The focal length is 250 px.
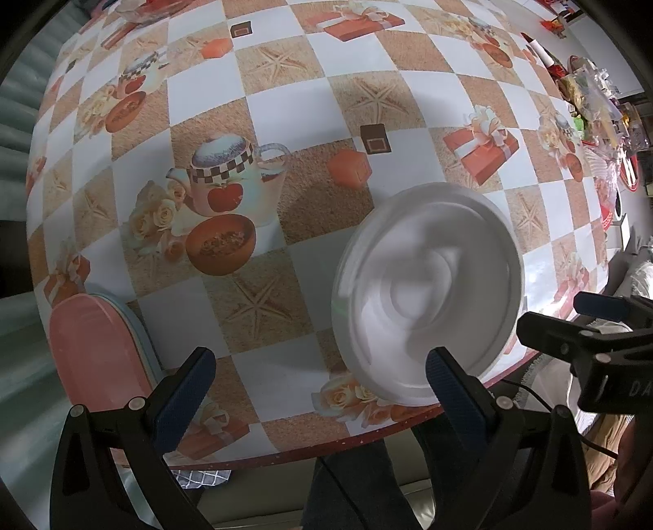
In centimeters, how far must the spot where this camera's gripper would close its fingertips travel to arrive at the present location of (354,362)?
2.1

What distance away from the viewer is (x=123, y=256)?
148 millimetres

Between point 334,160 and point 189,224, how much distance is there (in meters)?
0.11

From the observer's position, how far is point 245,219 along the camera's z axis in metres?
0.15

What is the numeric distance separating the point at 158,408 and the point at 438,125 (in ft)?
0.78

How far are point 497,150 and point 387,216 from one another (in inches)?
6.21

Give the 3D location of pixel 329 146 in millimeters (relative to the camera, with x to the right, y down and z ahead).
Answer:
(6, -88, 152)

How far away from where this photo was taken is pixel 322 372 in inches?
6.69

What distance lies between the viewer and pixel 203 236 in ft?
0.50

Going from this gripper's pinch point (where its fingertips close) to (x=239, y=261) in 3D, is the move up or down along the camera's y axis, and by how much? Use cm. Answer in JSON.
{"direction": "up", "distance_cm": 4.6}

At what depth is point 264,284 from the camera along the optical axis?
160mm

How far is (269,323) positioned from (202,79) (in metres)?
0.20

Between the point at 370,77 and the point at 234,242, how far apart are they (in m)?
0.17

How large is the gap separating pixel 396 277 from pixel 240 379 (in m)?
0.13

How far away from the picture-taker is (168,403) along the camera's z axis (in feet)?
0.21

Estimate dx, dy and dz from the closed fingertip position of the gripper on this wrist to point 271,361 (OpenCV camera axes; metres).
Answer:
(-0.034, 0.024, 0.036)

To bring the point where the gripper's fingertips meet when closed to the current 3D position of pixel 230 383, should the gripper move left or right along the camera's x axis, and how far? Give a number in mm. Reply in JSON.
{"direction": "left", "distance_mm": 66}

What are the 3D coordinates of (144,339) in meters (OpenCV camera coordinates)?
(-0.127, 0.045, 0.146)

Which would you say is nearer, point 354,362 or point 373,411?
point 354,362

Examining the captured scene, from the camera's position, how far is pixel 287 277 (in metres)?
0.16

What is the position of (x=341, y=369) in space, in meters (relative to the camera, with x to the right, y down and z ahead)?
(0.015, 0.065, 0.171)

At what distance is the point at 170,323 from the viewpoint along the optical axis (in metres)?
0.16

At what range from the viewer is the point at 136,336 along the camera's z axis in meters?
0.14
